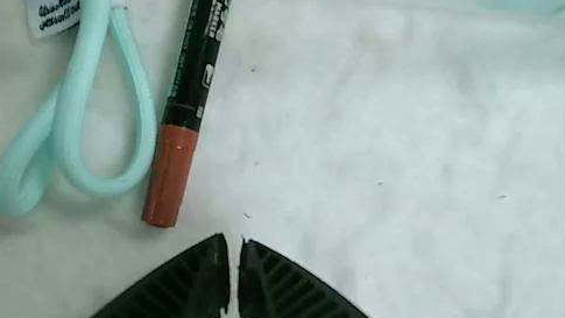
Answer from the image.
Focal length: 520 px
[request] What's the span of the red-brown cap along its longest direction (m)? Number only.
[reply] 0.029
